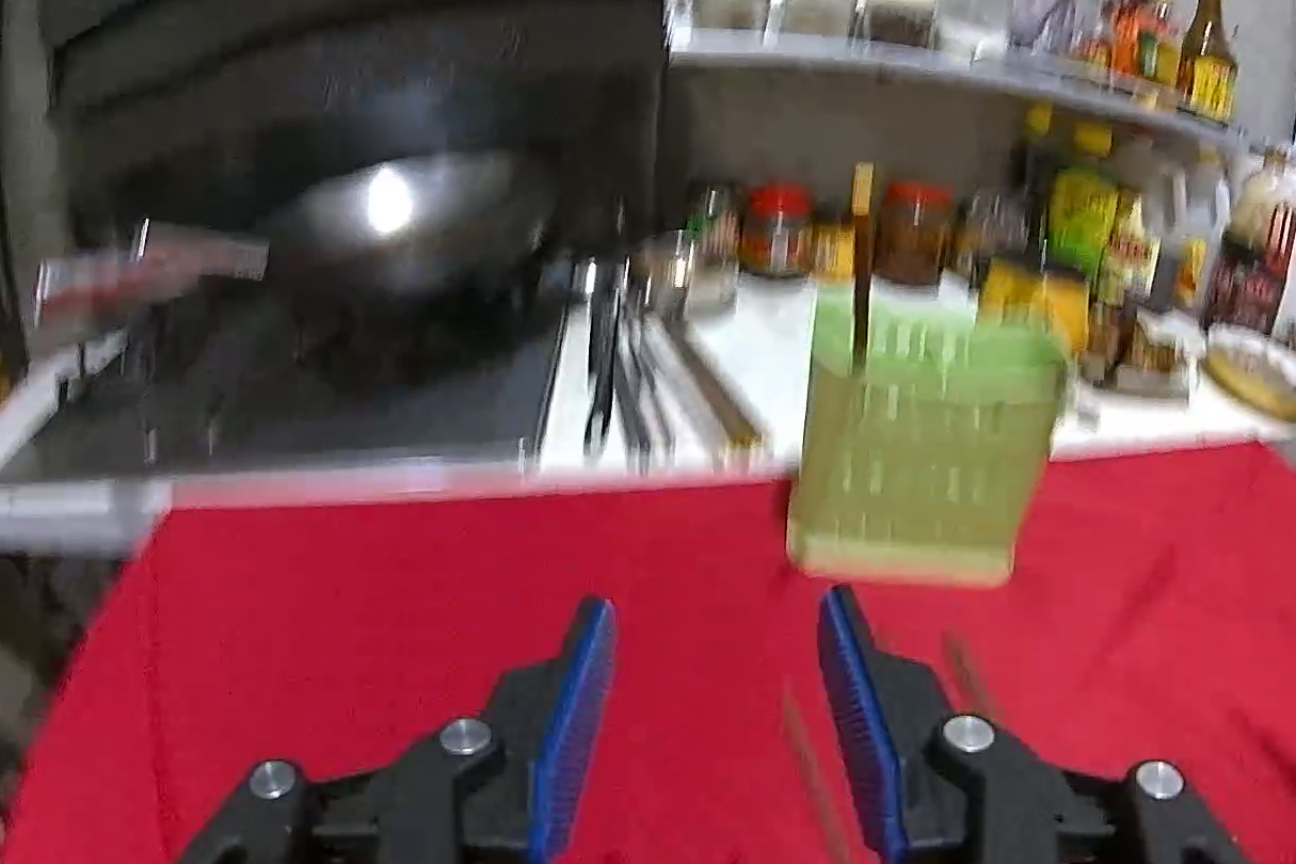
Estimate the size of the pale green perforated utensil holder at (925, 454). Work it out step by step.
Actual span: about 16.0 cm
Edges: (911, 579), (946, 312)
Apparent span = sqrt((946 - 911)^2 + (579 - 312)^2) = 269 px
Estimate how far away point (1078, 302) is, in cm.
45.2
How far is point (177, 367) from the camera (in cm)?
57.5
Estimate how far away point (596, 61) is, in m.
0.641
